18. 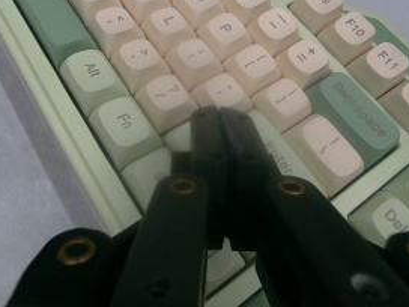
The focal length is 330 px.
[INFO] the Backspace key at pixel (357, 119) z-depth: 11.9cm.
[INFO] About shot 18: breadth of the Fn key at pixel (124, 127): 1.6cm.
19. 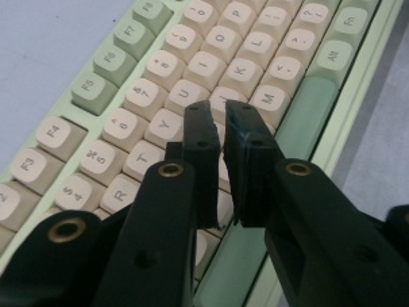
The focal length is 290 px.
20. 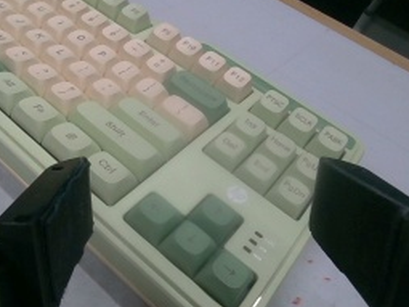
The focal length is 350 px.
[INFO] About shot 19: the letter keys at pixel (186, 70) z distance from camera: 14.9cm.
